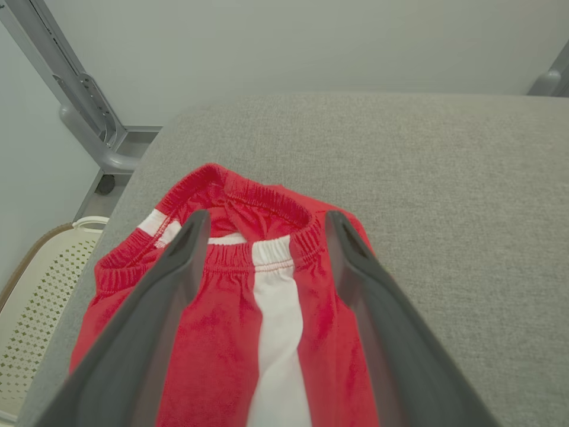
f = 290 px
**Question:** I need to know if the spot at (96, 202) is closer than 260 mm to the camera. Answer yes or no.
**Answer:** No

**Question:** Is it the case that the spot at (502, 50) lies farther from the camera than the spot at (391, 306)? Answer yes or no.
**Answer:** Yes

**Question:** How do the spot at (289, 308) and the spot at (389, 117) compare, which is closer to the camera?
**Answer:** The spot at (289, 308), by the look of it.

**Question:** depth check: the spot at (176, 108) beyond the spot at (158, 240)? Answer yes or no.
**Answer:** Yes

